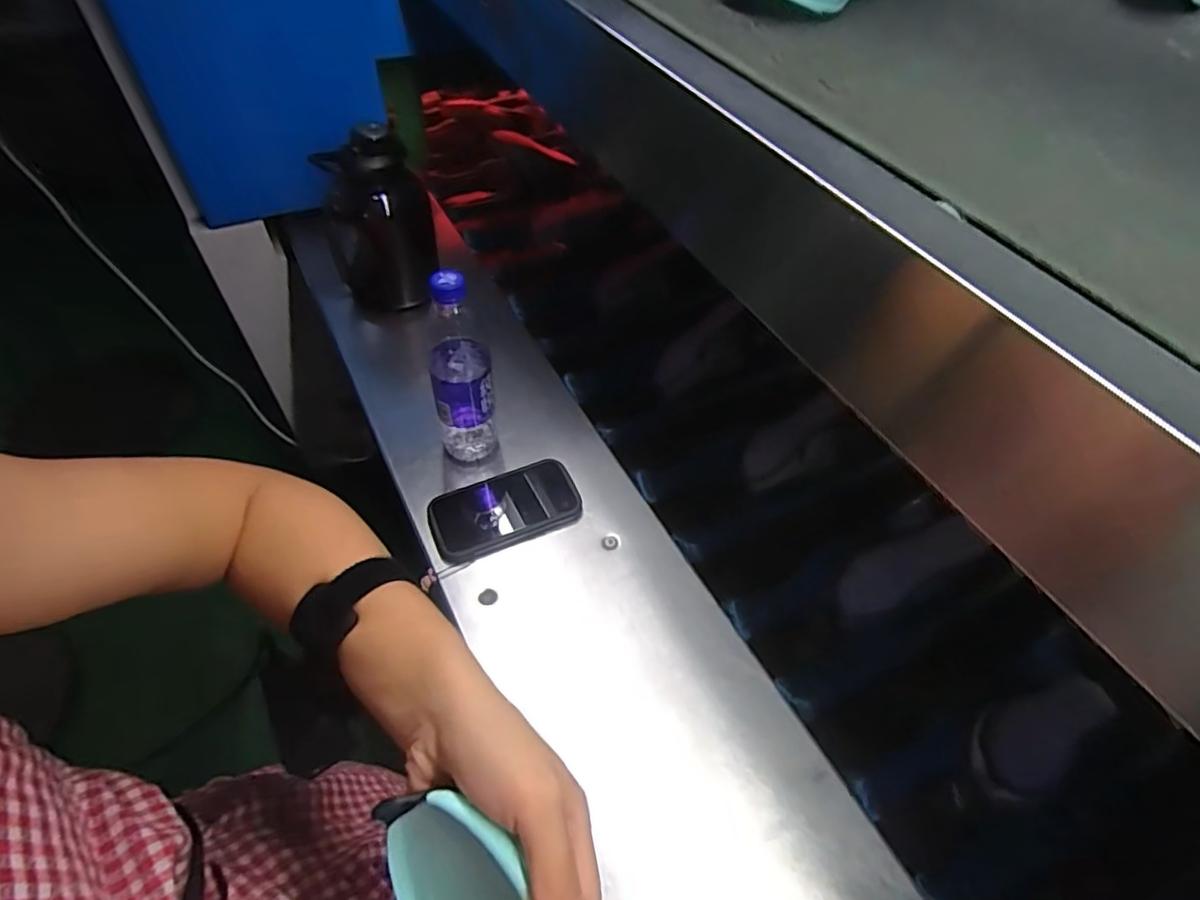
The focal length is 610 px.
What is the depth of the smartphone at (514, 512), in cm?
65.5
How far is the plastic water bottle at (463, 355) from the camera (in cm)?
62.4
